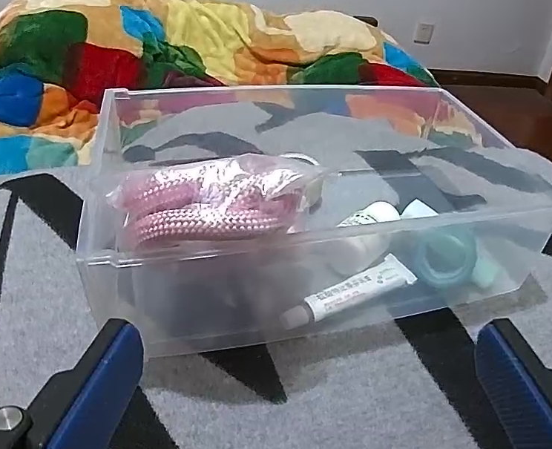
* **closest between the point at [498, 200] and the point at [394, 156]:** The point at [498, 200]
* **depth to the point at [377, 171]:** 0.365 meters
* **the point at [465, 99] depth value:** 2.001 meters
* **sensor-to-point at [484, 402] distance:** 0.199 meters
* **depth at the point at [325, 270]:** 0.196 meters
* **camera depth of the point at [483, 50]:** 2.030 meters
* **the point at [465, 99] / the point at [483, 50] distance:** 0.319 meters
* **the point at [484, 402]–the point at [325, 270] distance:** 0.107 meters
